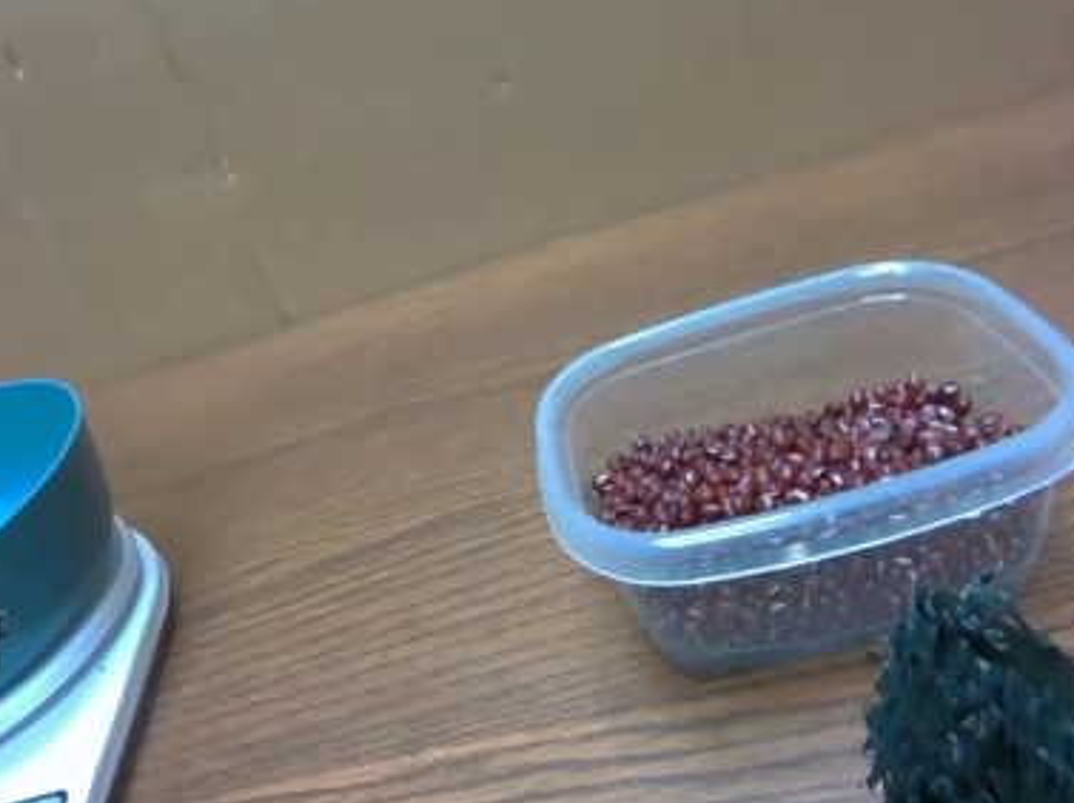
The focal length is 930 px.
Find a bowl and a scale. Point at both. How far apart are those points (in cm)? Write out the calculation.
Bowl: at (770, 588), depth ≈ 26.0 cm
Scale: at (52, 730), depth ≈ 34.1 cm
Gap across the image ≈ 25.0 cm
Depth gap = 34.1 - 26.0 = 8.1 cm
Straight-line distance = sqrt(gap across the image^2 + depth gap^2) = sqrt(25.0^2 + 8.1^2) = 26.3 cm
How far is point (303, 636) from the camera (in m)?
0.375
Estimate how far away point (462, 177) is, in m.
0.613
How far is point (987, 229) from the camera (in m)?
0.467
